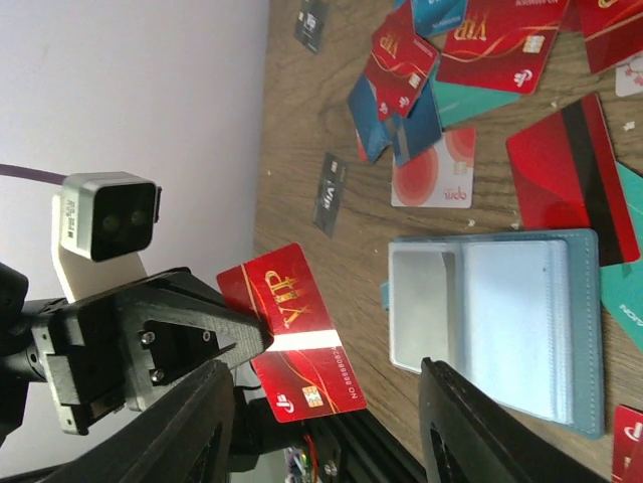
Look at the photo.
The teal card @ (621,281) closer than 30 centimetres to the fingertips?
Yes.
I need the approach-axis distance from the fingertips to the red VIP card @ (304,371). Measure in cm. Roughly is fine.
Roughly 8 centimetres.
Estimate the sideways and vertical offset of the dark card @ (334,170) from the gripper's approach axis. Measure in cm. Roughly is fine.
The alignment correction needed for the dark card @ (334,170) in the gripper's frame is 1 centimetre right and 4 centimetres down.
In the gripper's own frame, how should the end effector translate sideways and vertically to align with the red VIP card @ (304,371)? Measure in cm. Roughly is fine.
The gripper should go 1 centimetre to the left and 7 centimetres down.
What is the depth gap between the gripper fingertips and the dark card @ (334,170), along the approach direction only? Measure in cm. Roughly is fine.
Roughly 35 centimetres.
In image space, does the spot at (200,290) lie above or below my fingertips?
The spot at (200,290) appears above the fingertips in the picture.
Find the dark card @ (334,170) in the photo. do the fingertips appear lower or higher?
The fingertips are lower in the photo.
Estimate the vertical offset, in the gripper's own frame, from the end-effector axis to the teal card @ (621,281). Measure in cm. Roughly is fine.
In gripper coordinates, the vertical correction needed to align with the teal card @ (621,281) is 2 centimetres down.
